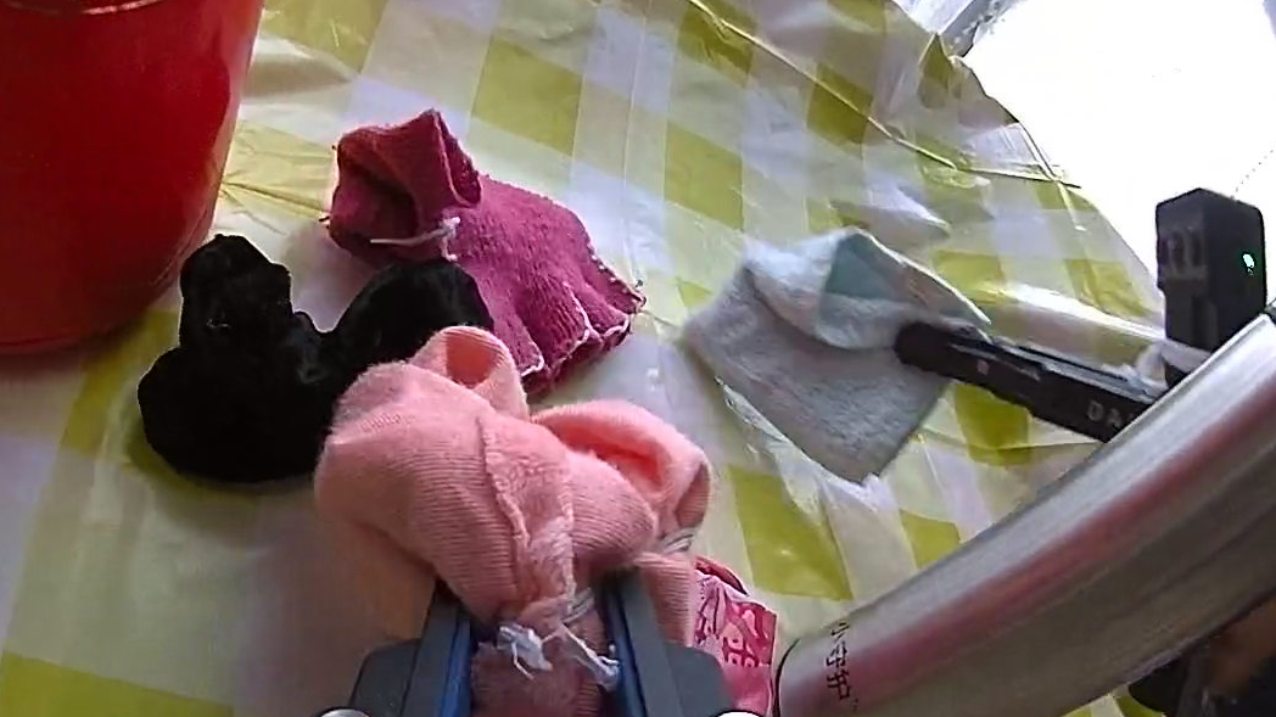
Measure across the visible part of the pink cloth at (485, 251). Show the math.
Actual size ≈ 12.3 cm
Edges: (341, 139), (608, 347)
Apparent size = √((608 - 341)² + (347 - 139)²) = 338 px
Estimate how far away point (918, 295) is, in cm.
27.9
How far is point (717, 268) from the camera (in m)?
0.394
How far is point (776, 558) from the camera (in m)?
0.279
